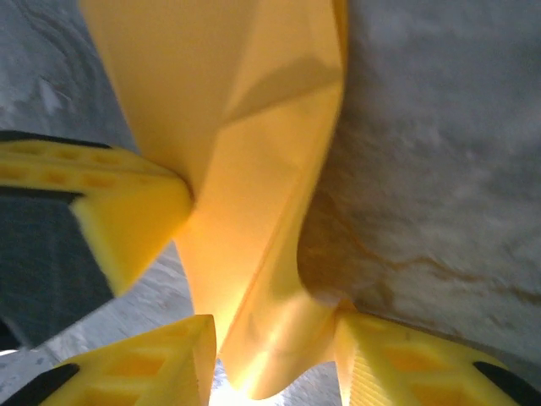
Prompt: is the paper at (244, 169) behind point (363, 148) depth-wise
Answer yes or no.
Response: Yes.

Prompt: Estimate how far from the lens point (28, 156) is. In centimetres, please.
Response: 10.5 cm.

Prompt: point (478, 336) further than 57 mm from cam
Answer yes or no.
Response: Yes.

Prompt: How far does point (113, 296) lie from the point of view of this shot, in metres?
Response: 0.102 m.

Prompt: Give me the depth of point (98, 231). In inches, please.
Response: 3.6 in.

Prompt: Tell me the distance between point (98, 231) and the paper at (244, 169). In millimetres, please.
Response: 45 mm.

